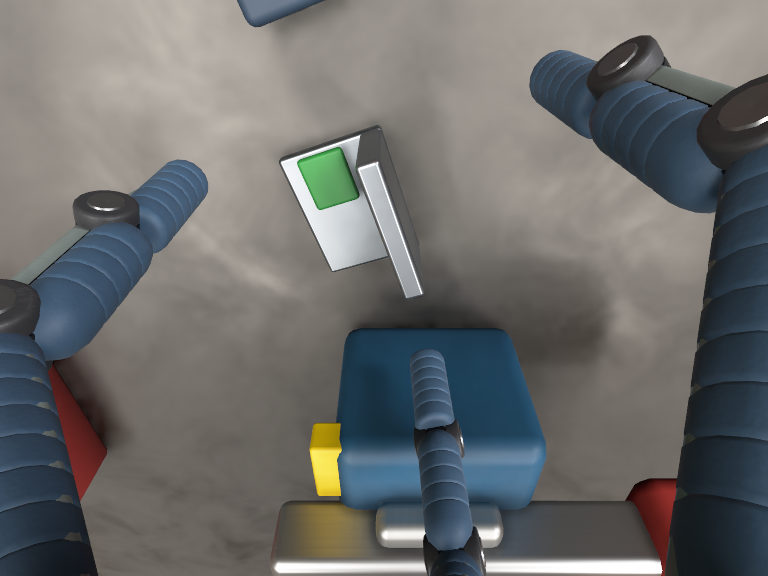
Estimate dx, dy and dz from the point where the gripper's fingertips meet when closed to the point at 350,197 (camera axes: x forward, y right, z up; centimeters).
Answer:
(4.4, -1.7, 2.0)

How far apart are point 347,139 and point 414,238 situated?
0.055 m

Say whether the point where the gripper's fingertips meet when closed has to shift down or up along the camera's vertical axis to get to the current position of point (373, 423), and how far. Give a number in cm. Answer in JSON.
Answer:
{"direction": "down", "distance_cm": 8.6}

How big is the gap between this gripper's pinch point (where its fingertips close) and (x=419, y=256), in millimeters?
53

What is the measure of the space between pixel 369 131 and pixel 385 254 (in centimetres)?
6.5

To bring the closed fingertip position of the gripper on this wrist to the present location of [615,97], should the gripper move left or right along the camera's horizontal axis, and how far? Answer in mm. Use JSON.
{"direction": "right", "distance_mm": 46}

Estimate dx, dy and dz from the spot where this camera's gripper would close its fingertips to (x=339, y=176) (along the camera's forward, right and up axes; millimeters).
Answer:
(38, -21, 28)

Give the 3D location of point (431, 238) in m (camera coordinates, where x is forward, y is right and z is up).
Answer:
(0.234, 0.025, 0.026)

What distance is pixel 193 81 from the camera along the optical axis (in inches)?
7.44

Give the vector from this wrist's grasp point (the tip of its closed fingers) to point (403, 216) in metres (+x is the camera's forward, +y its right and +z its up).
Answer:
(0.027, 0.007, 0.008)

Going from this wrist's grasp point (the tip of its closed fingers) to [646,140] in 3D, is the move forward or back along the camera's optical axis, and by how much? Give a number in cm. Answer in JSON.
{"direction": "back", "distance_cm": 8.7}

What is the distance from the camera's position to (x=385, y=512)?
8.26 inches

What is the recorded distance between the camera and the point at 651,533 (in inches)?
8.32

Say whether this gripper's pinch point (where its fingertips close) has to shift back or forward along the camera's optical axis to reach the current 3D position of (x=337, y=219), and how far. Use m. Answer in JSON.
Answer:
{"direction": "forward", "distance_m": 0.055}

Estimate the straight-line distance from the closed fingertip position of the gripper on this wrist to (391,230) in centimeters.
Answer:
1.4

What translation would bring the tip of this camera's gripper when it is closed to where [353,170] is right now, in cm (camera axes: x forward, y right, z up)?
(4.0, -1.5, 3.1)

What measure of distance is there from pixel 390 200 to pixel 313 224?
6.3cm

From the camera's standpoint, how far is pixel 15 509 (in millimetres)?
58

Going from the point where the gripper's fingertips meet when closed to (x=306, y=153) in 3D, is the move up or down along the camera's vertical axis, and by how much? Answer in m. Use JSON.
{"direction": "up", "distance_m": 0.038}

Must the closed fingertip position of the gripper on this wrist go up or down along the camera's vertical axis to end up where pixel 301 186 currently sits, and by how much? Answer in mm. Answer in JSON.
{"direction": "up", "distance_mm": 25}
